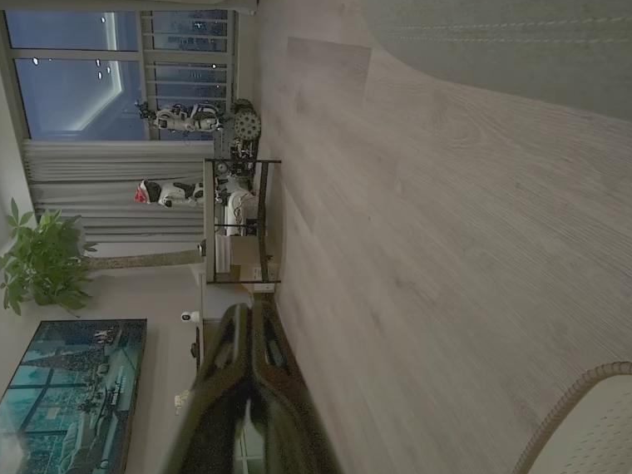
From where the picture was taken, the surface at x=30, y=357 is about 231.5 cm away.
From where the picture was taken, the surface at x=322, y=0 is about 163.3 cm away.
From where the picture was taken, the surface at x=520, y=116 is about 69.1 cm away.
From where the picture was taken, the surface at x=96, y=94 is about 347.3 cm away.
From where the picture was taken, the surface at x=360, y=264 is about 131.9 cm away.
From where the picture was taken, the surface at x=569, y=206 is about 60.8 cm away.
